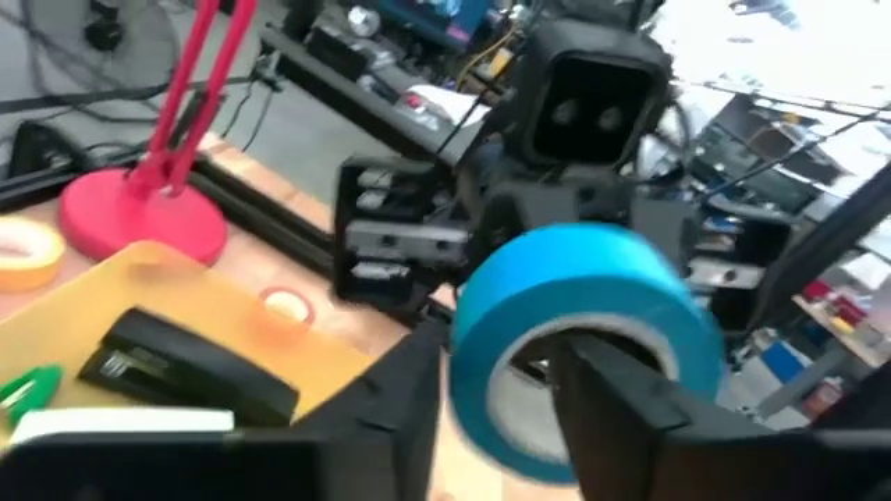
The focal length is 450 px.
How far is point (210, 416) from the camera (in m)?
0.298
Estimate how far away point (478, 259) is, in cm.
15.8
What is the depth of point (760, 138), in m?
4.464
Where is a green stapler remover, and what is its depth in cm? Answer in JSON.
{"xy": [28, 390], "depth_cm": 28.4}
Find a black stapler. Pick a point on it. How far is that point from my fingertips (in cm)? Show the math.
Where the fingertips would meet: at (490, 334), depth ≈ 11.0 cm
Black stapler: at (183, 369), depth ≈ 32.2 cm
Forward = object depth − fingertip depth = 32.2 − 11.0 = 21.2 cm
Right of the fingertips ≈ -20.1 cm
Down from the fingertips ≈ 6.3 cm
Distance = √(forward² + right² + down²) = √(21.2² + (-20.1)² + 6.3²) = 29.9 cm
